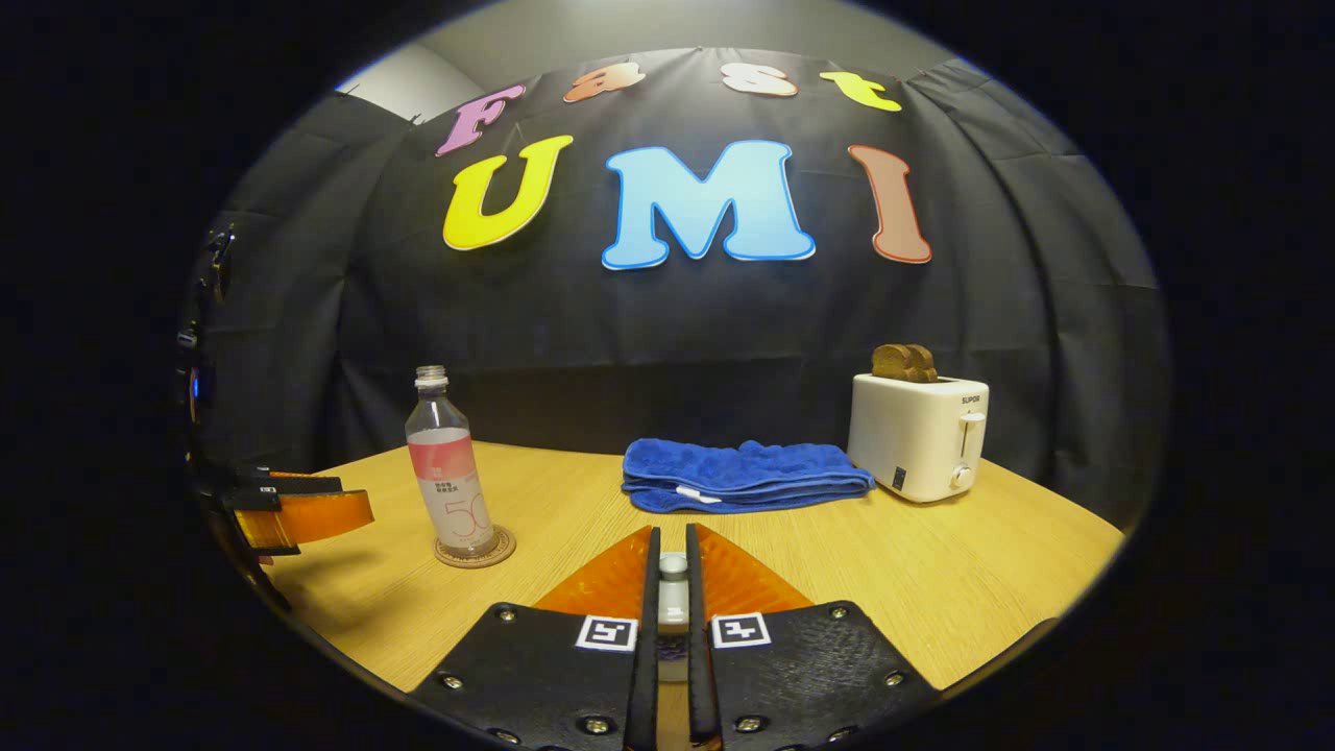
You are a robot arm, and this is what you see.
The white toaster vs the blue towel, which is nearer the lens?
The white toaster is the nearer one.
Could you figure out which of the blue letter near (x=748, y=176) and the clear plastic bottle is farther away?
The farther one is the blue letter.
